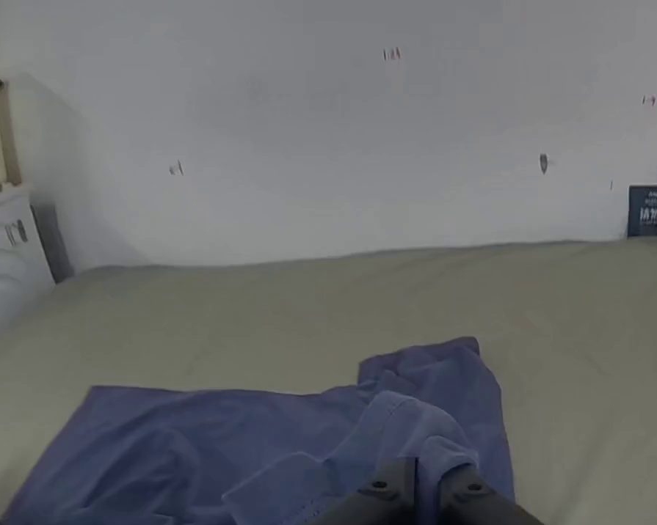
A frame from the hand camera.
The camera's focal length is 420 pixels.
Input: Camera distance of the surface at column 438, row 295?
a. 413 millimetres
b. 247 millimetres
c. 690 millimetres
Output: c.
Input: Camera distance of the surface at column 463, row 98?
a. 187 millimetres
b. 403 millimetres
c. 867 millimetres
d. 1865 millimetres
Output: c.
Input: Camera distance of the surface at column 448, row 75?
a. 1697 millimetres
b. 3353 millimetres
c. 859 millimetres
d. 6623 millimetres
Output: c.
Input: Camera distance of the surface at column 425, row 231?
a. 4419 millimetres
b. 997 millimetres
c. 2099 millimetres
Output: b.
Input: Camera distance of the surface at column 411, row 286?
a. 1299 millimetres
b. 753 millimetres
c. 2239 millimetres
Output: b.
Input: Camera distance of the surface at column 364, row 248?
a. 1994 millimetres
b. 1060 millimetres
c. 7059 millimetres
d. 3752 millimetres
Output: b.
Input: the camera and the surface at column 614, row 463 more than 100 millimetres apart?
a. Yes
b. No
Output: a.
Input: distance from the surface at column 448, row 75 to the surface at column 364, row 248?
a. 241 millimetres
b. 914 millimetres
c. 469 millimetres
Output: c.
